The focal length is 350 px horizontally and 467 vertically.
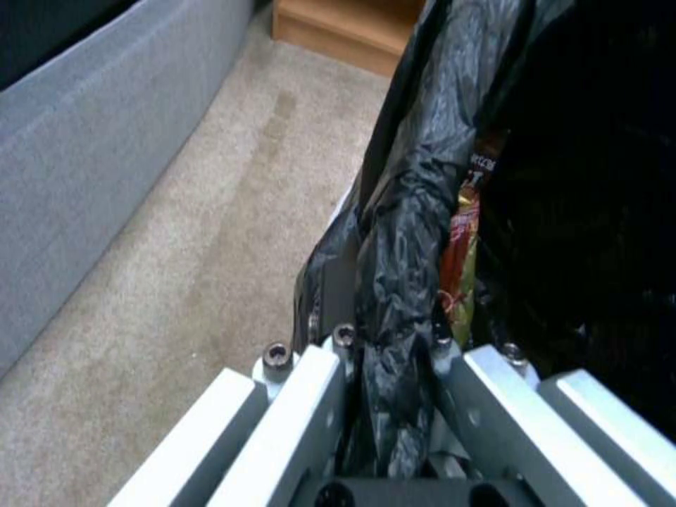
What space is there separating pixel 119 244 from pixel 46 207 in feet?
0.410

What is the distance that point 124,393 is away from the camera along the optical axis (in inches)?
15.40

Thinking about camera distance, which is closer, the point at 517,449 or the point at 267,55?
the point at 517,449

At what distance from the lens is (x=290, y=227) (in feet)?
1.893

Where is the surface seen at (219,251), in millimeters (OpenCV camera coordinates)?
(-180, 1, 522)

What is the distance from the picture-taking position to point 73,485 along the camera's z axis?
0.337 meters

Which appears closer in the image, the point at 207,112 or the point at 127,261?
the point at 127,261

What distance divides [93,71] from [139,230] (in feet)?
0.575

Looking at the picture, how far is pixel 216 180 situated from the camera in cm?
59.9

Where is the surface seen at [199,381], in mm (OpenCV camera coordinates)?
(-168, 119, 416)

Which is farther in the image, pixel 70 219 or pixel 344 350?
pixel 70 219

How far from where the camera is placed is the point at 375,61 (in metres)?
0.924

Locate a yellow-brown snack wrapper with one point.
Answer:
(461, 261)

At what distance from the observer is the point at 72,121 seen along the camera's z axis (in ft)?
1.250

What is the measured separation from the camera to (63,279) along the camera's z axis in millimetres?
414

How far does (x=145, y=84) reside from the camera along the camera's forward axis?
1.604 ft

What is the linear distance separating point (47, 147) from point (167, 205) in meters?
0.195

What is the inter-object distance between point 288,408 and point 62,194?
437mm
